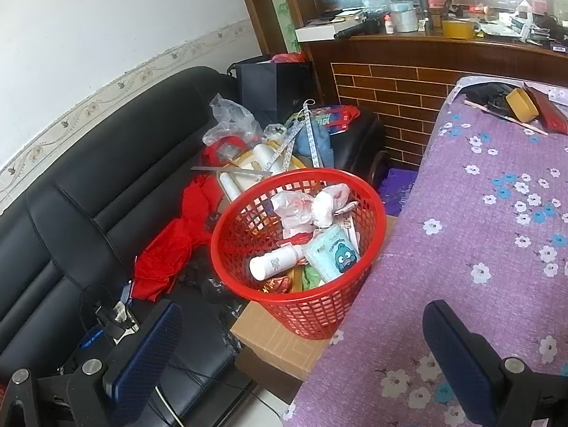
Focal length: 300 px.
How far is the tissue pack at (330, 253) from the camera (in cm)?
35.9
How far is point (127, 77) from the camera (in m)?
1.014
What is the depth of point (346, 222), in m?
0.370
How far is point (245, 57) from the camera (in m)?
1.457
